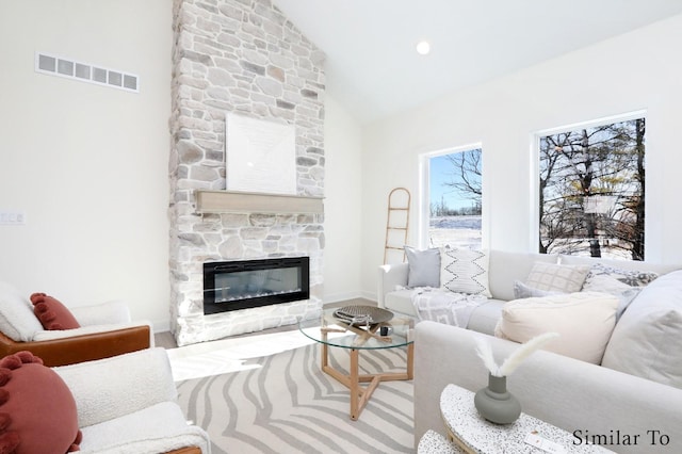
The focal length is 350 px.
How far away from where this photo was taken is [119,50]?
3596mm

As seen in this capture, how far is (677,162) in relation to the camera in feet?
9.01

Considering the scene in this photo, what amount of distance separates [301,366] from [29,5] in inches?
161

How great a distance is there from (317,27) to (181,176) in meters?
2.44

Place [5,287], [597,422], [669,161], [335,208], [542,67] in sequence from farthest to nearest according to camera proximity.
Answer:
[335,208]
[542,67]
[669,161]
[5,287]
[597,422]

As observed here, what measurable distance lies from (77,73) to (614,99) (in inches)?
197

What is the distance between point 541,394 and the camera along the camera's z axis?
1182 mm

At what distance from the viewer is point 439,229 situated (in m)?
4.66

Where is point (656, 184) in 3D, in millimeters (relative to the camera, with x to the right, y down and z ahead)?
(2584, -344, 2836)

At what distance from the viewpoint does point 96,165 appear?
11.5ft

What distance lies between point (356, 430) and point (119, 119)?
3.67m

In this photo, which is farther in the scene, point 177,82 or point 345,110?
point 345,110

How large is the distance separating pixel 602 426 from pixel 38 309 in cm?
256

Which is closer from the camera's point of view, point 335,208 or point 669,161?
point 669,161

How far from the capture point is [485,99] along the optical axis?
13.1ft

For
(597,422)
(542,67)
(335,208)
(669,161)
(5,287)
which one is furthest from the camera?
(335,208)

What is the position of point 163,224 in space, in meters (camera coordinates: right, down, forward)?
(-1.97, -0.03, 3.86)

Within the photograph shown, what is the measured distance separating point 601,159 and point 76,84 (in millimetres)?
5103

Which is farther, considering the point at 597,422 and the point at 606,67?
the point at 606,67

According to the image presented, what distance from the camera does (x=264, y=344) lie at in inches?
136

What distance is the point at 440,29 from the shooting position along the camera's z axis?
11.7 ft

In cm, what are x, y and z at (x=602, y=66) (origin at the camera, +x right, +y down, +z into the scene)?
(234, -143, 310)

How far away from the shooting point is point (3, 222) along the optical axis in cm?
309
